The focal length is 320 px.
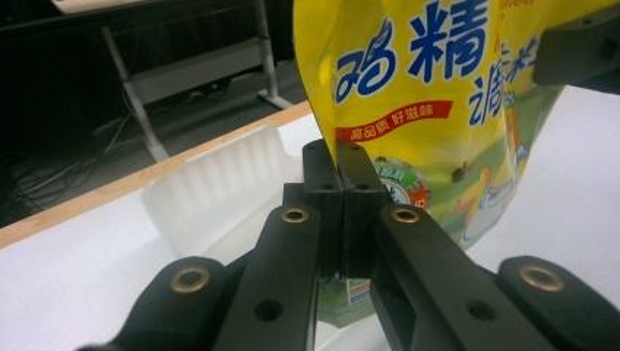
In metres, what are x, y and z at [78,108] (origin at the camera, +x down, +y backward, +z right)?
(-0.312, -1.468, -1.082)

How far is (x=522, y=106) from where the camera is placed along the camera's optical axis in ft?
0.474

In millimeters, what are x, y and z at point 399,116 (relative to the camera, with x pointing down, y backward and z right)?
(-21, -109, 31)

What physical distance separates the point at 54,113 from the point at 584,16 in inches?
72.36

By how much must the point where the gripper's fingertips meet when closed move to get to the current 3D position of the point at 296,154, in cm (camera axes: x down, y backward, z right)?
(-2.3, -30.1, -2.3)

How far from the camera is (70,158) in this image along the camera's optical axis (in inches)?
61.90

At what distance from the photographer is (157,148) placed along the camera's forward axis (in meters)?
1.596

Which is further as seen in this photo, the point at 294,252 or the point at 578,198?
the point at 578,198

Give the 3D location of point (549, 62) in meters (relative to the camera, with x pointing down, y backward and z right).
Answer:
(-0.043, -0.120, 0.091)

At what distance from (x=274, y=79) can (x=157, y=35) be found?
650 millimetres

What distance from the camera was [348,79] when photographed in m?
0.098

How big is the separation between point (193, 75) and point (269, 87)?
0.441 metres

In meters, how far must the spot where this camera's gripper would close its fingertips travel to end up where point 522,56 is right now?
0.091

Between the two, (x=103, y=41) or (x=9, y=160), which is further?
(x=9, y=160)

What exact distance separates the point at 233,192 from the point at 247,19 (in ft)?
5.969

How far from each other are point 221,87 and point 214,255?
2.065 m

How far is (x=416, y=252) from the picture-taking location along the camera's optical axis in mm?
62

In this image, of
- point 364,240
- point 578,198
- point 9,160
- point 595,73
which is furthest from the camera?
point 9,160

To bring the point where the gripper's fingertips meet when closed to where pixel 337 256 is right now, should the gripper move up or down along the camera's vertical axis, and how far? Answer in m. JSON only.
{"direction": "down", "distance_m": 0.027}

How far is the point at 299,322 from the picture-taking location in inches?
1.89

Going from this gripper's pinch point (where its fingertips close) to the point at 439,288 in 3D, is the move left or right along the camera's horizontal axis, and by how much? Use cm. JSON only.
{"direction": "right", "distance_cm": 1.7}

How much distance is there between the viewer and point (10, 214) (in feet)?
4.080

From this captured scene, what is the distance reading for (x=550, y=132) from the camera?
41.8cm

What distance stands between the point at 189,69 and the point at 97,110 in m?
0.489

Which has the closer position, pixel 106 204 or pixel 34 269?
pixel 34 269

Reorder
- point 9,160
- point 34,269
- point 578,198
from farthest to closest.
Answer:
1. point 9,160
2. point 578,198
3. point 34,269

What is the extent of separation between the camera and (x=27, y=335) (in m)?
0.238
